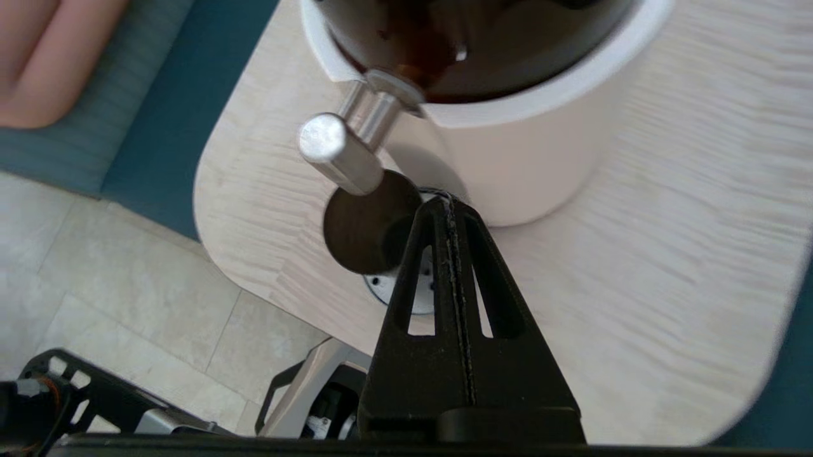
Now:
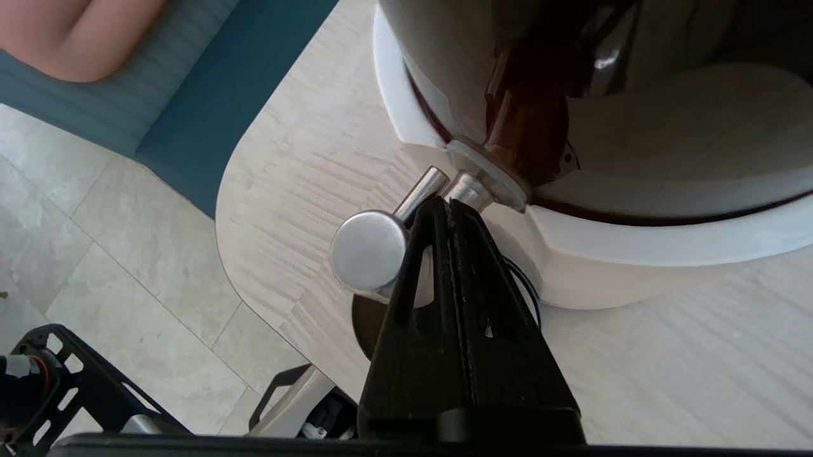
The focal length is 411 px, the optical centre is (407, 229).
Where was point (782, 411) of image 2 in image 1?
[673, 270]
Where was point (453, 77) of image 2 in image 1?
[351, 18]
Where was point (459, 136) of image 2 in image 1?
[372, 66]
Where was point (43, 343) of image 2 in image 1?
[46, 368]
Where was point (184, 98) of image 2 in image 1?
[140, 130]
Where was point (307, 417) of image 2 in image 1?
[309, 410]
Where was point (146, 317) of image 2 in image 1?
[134, 355]
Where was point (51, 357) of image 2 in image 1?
[57, 377]
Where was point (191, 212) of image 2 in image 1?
[162, 245]
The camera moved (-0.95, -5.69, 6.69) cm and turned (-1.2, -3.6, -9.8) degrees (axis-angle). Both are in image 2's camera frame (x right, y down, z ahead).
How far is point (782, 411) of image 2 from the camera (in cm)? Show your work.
Match in image 1: (673, 270)
Lens distortion: small
Corrected for the turn = (673, 270) rotated by (1.2, 3.6, 9.8) degrees = (699, 312)
Parallax in y = 312 - 411 = -99 px
Pixels from centre = 312 - 229 = 83 px
Depth = (focal length * move down - pixels from centre * move ahead) / parallax = (411 * (-5.69) - 83 * 6.69) / (-99) = (-2338.59 - 555.27) / (-99) = -2893.86 / (-99) = 29.2 cm
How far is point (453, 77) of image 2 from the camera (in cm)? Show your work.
Match in image 1: (351, 18)
Lens distortion: small
Corrected for the turn = (351, 18) rotated by (1.2, 3.6, 9.8) degrees = (414, 4)
Parallax in y = 4 - 77 = -73 px
Pixels from centre = 4 - 229 = -225 px
Depth = (focal length * move down - pixels from centre * move ahead) / parallax = (411 * (-5.69) - (-225) * 6.69) / (-73) = (-2338.59 - (-1505.25)) / (-73) = -833.34 / (-73) = 11.4 cm
